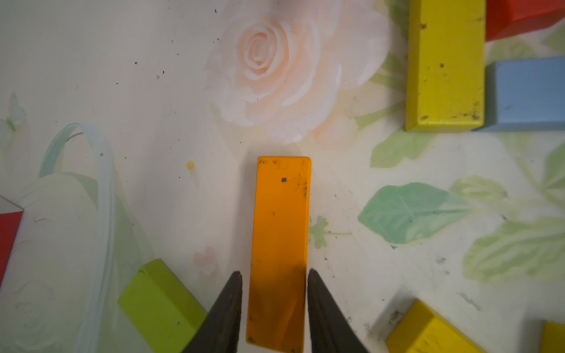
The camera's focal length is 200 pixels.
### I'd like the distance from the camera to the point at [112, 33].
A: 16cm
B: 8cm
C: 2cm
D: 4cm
A: 16cm

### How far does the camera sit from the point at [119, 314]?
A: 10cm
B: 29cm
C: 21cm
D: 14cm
D: 14cm

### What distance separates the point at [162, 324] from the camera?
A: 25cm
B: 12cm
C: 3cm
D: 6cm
B: 12cm

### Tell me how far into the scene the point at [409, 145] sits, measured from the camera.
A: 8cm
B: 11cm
B: 11cm

